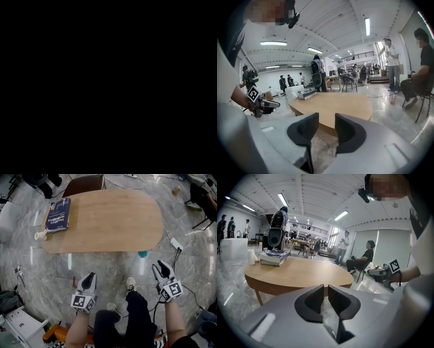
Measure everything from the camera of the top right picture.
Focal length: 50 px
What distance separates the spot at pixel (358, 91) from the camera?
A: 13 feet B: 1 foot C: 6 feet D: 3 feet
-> C
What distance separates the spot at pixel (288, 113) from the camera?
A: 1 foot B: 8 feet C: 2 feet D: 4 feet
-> D
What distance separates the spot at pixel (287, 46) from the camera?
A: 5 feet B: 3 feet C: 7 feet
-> C
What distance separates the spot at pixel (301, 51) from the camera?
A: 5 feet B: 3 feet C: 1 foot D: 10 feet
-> D
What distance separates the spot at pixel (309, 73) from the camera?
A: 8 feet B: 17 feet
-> B
